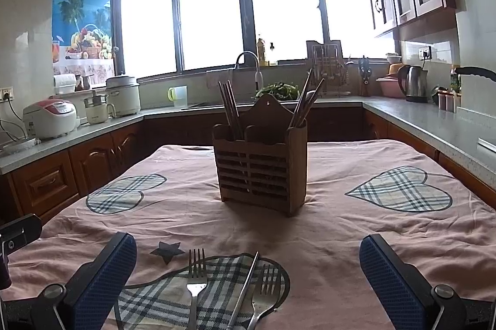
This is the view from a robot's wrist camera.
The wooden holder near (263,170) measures 15.7 centimeters across.
